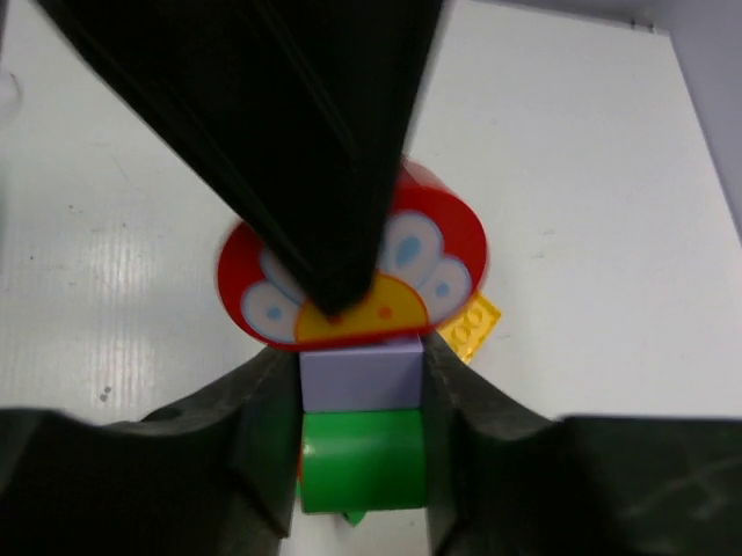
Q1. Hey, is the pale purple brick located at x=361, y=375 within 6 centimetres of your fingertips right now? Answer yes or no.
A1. Yes.

